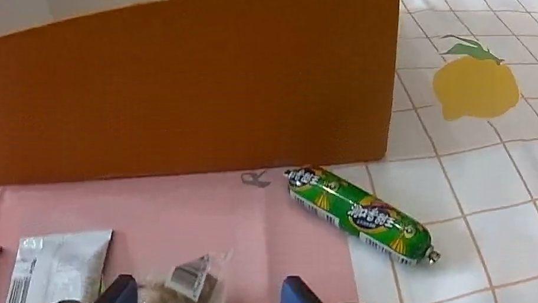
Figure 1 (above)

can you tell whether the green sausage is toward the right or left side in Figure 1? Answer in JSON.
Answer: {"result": "right"}
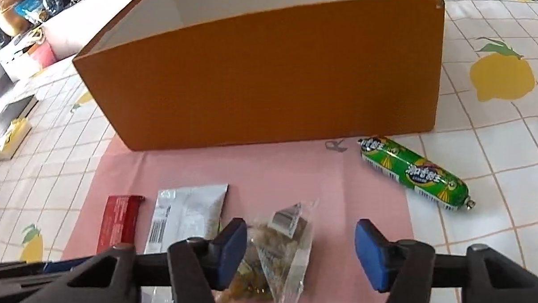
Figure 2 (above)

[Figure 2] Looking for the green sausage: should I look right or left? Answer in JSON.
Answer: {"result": "right"}
